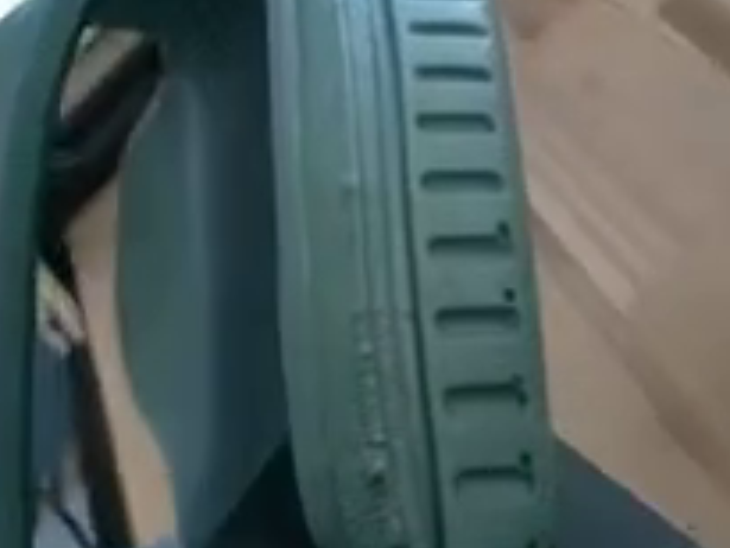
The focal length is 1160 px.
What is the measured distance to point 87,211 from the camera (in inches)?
28.01

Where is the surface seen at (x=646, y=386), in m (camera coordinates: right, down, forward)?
(0.094, 0.038, 0.395)

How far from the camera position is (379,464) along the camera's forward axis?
0.260 ft

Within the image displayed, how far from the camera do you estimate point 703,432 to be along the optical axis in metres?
0.37

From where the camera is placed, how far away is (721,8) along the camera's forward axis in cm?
46.5

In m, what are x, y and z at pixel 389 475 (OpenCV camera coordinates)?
(0.002, 0.014, 0.079)

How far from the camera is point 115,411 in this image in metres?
0.58

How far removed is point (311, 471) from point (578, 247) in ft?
1.24

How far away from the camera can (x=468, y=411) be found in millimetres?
82

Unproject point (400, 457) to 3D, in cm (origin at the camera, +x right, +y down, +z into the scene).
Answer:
(0.2, 1.3, 8.0)

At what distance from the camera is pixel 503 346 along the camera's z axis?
0.275 ft

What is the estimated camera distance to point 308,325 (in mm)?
83

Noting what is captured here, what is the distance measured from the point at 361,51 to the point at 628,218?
361mm

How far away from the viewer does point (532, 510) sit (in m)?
0.08
